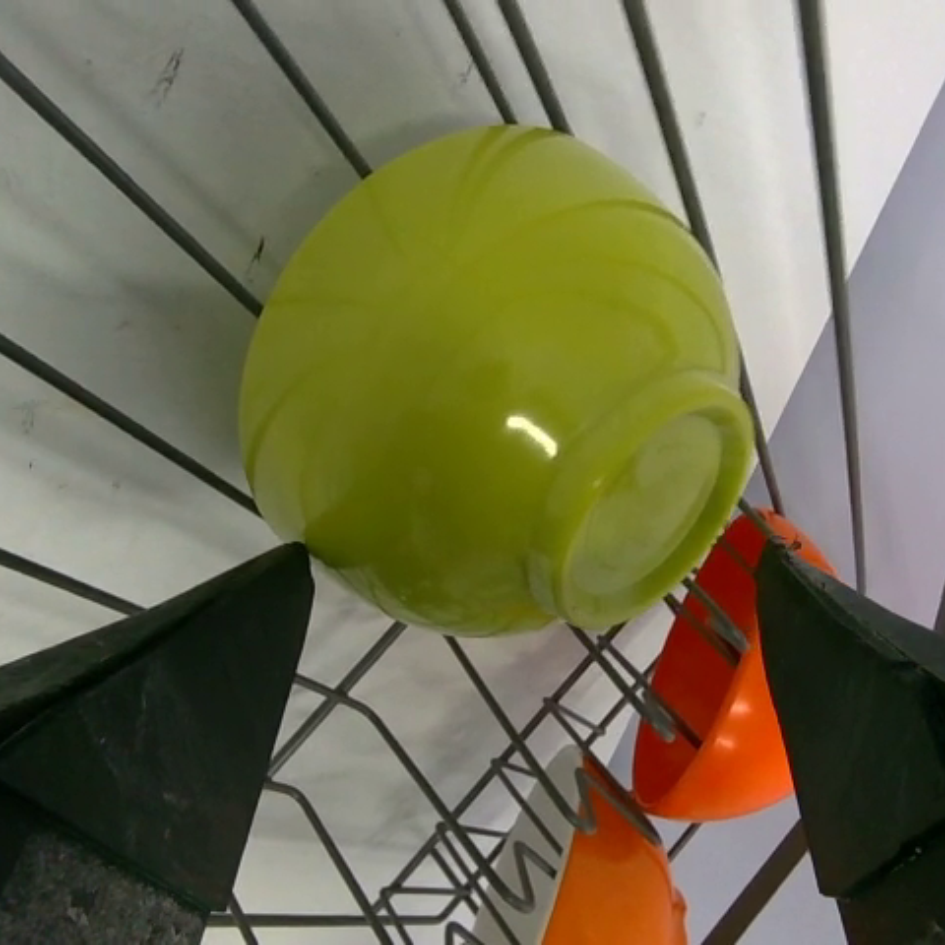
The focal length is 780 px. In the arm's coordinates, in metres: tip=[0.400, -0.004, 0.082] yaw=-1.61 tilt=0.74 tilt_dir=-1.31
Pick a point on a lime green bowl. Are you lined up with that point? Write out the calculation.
Lime green bowl: at (495, 422)
Going straight down, the gripper lands at: (529, 564)
Gap right in the picture ~ -0.010 m
Gap up in the picture ~ 0.040 m
Picture right, in the arm's axes = (cos(yaw), sin(yaw)) = (cos(-1.61), sin(-1.61)) = (-0.039, -0.999)
Picture up, in the arm's axes = (-sin(yaw), cos(yaw)) = (0.999, -0.039)
Move = gap right * picture right + gap up * picture up = -0.010 * (-0.039, -0.999) + 0.040 * (0.999, -0.039) = (0.040, 0.008) m
Target = tip + move = (0.400, -0.004) + (0.040, 0.008) = (0.440, 0.004) m
Distance to move = sqrt(0.040**2 + 0.008**2) = 0.041 m
Lined up (within 0.02 m)? 0.041 >= 0.02, so no
